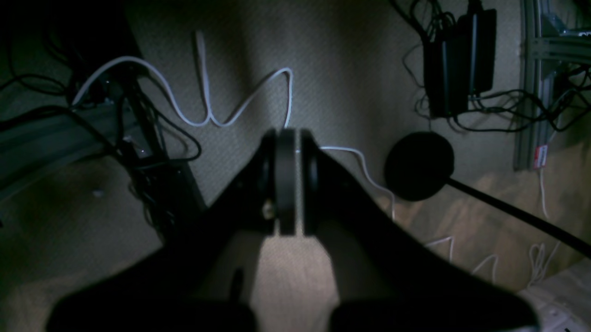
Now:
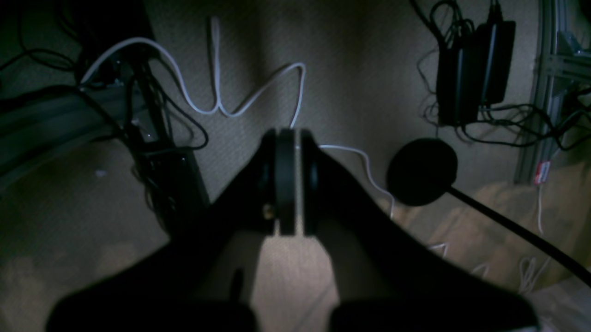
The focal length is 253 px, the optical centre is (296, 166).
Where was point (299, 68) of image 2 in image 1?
[286, 73]
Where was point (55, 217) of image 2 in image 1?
[56, 241]
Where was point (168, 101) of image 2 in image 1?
[159, 116]
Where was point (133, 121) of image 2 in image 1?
[125, 138]
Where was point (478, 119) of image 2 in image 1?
[469, 108]
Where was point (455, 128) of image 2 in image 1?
[447, 119]
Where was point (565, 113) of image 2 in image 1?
[557, 95]
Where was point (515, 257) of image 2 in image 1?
[524, 245]
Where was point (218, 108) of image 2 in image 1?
[209, 119]
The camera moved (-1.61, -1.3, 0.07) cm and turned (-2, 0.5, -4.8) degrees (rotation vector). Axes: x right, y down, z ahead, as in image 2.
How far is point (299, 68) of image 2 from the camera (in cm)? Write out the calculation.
Match in image 1: (286, 73)
Lens distortion: small
Corrected for the turn = (286, 73) rotated by (2, -0.5, 4.8) degrees = (292, 62)
Disparity in x = 292 − 299 = -7 px, too small to triangulate
Estimated depth ≈ 60.0 cm
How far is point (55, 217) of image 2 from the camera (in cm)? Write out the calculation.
Match in image 1: (56, 241)
Lens distortion: small
Corrected for the turn = (56, 241) rotated by (2, -0.5, 4.8) degrees = (49, 212)
Disparity in x = 49 − 55 = -6 px, too small to triangulate
Estimated depth ≈ 62.6 cm
